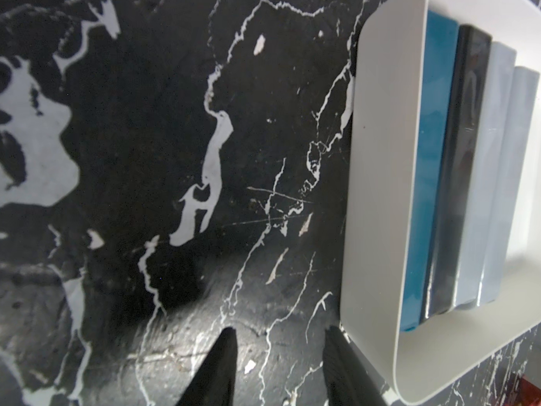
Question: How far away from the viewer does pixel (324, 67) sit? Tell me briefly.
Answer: 12.2 cm from the camera.

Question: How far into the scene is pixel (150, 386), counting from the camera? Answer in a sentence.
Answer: I'd estimate 10.6 cm.

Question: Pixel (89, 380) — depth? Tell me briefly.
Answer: 9.6 cm, roughly.

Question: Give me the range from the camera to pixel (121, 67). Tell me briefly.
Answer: Depth: 8.7 cm.

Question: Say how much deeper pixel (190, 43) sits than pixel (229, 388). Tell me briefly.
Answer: About 2.6 cm further away.

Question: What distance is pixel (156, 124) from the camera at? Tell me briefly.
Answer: Looks like 9.4 cm.

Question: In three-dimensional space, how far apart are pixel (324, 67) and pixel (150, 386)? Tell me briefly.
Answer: Estimated: 14.8 cm.

